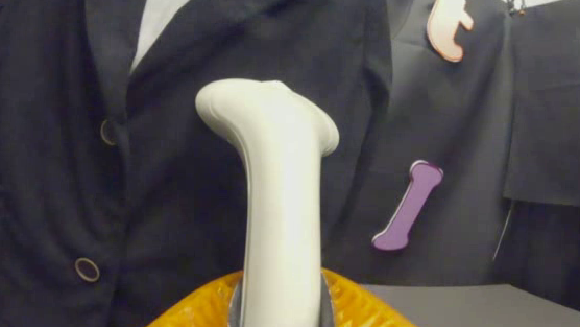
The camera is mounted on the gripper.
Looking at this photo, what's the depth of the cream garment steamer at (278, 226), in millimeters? 131 mm
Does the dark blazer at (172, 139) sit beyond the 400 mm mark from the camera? no
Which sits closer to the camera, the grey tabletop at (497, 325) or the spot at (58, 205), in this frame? the spot at (58, 205)
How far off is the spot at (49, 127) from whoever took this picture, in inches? 8.4 in
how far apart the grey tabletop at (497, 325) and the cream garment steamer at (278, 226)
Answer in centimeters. 49.7 cm
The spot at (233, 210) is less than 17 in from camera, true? yes
